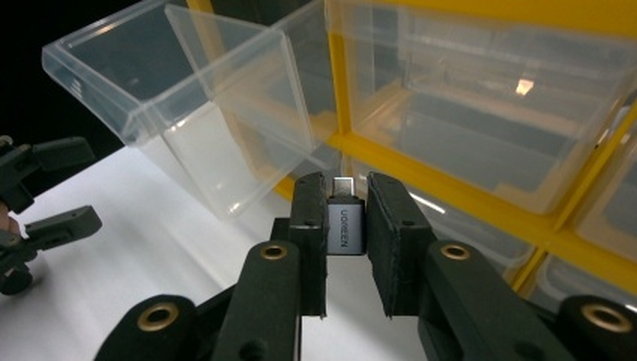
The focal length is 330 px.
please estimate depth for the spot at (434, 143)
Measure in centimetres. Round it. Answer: 16
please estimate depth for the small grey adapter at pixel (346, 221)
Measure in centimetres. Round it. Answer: 10
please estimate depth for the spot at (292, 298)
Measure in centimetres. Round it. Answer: 5
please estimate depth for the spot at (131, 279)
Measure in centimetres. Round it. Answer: 30
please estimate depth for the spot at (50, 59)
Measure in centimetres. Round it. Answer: 17
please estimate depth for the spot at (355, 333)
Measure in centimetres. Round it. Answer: 24
